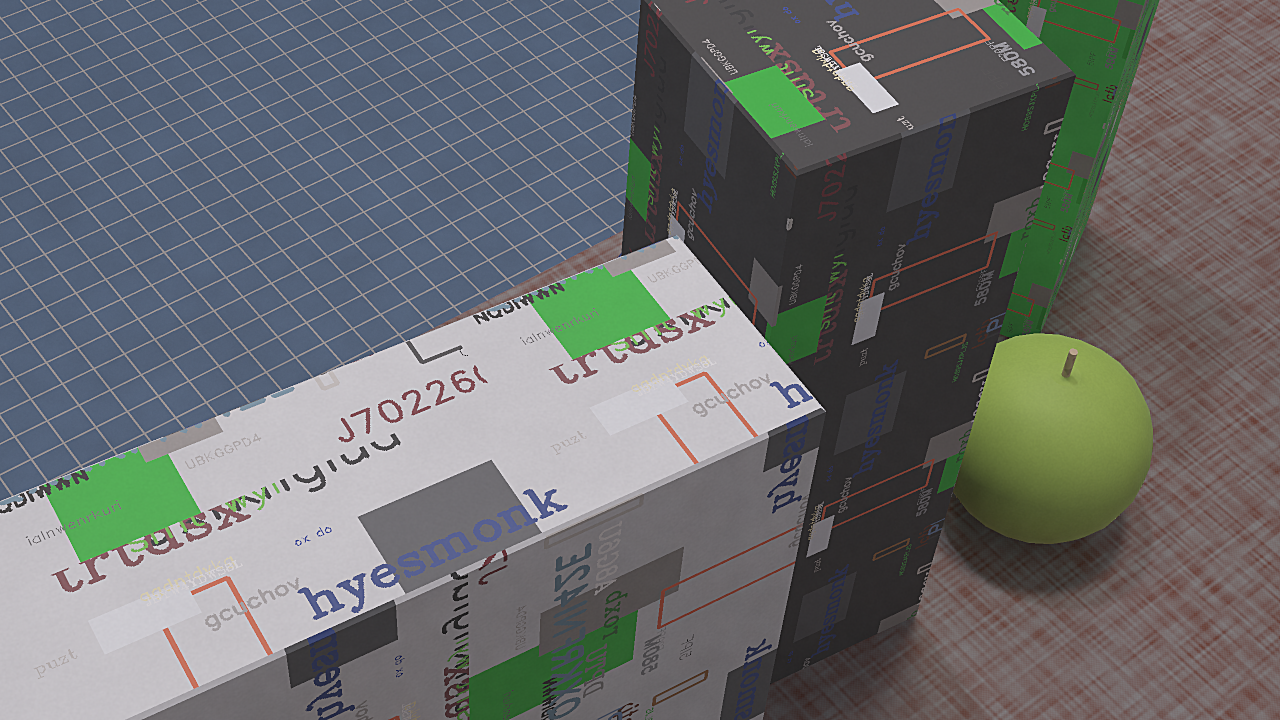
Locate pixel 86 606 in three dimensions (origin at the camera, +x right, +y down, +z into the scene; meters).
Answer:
(-0.094, 0.042, 0.335)

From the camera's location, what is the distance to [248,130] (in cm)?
167.6

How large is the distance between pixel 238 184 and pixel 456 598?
1.331 meters

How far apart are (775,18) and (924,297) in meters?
0.077

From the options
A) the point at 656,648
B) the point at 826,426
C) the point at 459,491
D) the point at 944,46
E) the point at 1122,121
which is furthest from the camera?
the point at 1122,121

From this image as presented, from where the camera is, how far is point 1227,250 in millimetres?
703

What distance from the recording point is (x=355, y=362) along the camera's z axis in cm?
37.4

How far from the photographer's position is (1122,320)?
677 mm

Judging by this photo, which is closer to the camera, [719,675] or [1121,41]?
[719,675]

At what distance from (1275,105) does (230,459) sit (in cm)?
52.6

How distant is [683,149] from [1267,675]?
0.265 metres

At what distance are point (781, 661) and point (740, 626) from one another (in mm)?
149

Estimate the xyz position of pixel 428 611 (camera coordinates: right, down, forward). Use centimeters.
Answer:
(-3.7, 4.4, 34.7)

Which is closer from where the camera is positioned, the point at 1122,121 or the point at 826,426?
the point at 826,426

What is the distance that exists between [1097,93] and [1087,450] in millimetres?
107

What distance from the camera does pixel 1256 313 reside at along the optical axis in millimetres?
683

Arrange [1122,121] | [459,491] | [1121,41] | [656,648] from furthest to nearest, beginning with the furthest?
[1122,121], [1121,41], [656,648], [459,491]

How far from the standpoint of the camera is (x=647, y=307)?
388mm

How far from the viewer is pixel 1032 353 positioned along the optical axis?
0.585m

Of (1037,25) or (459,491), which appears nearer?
(459,491)

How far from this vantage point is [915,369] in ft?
1.592

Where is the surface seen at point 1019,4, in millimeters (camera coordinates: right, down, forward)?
(111, -104, 573)

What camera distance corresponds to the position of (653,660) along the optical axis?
16.04 inches
